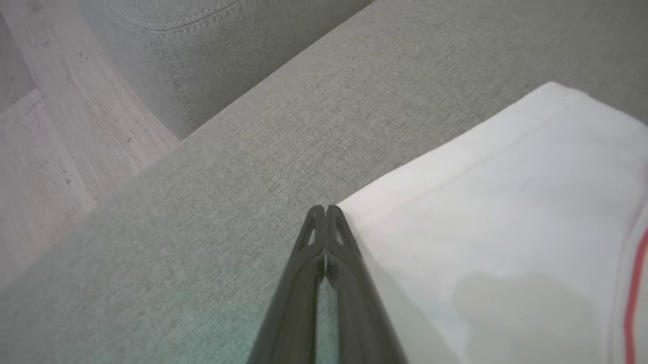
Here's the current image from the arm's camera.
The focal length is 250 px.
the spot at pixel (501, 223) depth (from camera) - 101 mm
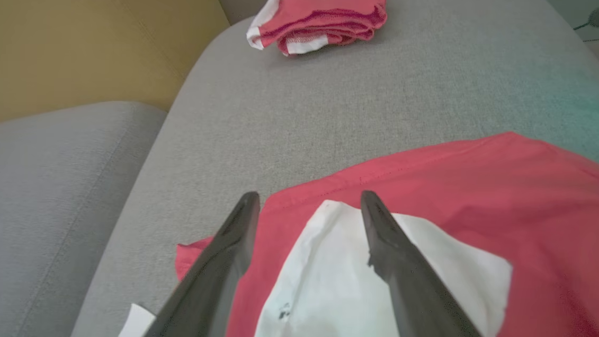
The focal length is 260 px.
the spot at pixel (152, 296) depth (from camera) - 185 mm
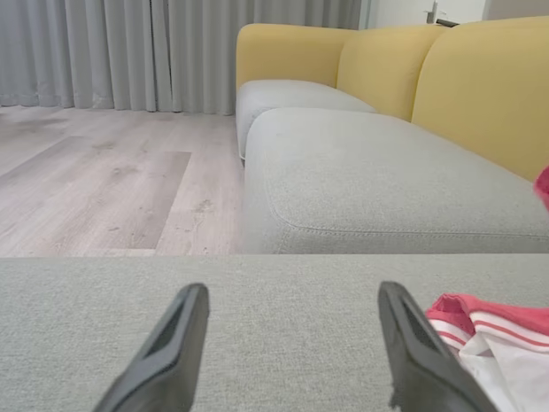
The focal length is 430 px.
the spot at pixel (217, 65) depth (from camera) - 3511 mm
